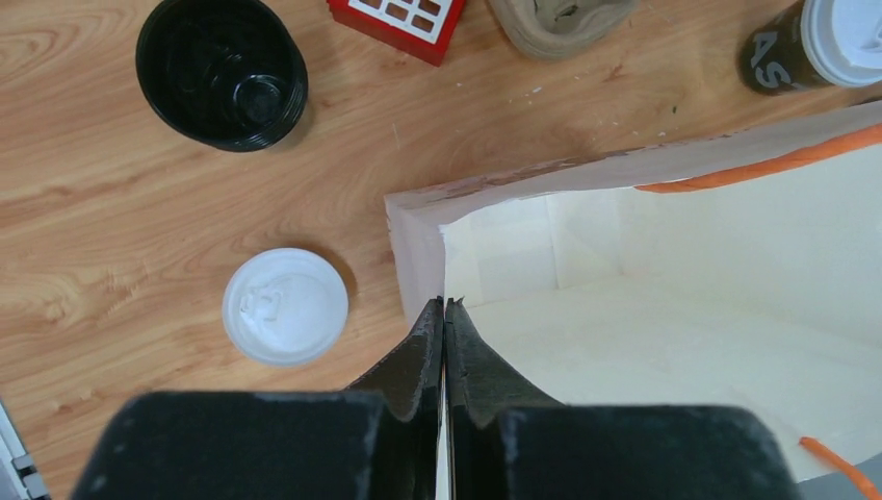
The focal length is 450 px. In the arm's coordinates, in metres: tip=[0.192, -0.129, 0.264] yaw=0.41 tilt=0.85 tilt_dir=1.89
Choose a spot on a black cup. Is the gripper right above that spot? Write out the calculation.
Black cup: at (218, 59)
Where the gripper would land: (418, 259)
Offset right in the picture ≈ -0.142 m
Offset up in the picture ≈ 0.143 m
Picture right, in the arm's axes = (cos(yaw), sin(yaw)) = (cos(0.41), sin(0.41)) = (0.917, 0.399)
Picture up, in the arm's axes = (-sin(yaw), cos(yaw)) = (-0.399, 0.917)
Move = offset right · picture right + offset up · picture up = -0.142 · (0.917, 0.399) + 0.143 · (-0.399, 0.917) = (-0.187, 0.074) m
Target = tip + move = (0.192, -0.129) + (-0.187, 0.074) = (0.005, -0.055) m
Length of the move = √((-0.187)² + 0.074²) = 0.201 m
Lined up (within 0.02 m)? 0.201 ≥ 0.02, so no
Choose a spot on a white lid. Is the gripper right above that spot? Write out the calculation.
White lid: at (286, 301)
Where the gripper would land: (418, 259)
Offset right in the picture ≈ -0.105 m
Offset up in the picture ≈ -0.031 m
Picture right, in the arm's axes = (cos(yaw), sin(yaw)) = (cos(0.41), sin(0.41)) = (0.917, 0.399)
Picture up, in the arm's axes = (-sin(yaw), cos(yaw)) = (-0.399, 0.917)
Move = offset right · picture right + offset up · picture up = -0.105 · (0.917, 0.399) + (-0.031) · (-0.399, 0.917) = (-0.084, -0.070) m
Target = tip + move = (0.192, -0.129) + (-0.084, -0.070) = (0.108, -0.199) m
Length of the move = √((-0.084)² + (-0.070)²) = 0.109 m
Lined up (within 0.02 m)? 0.109 ≥ 0.02, so no
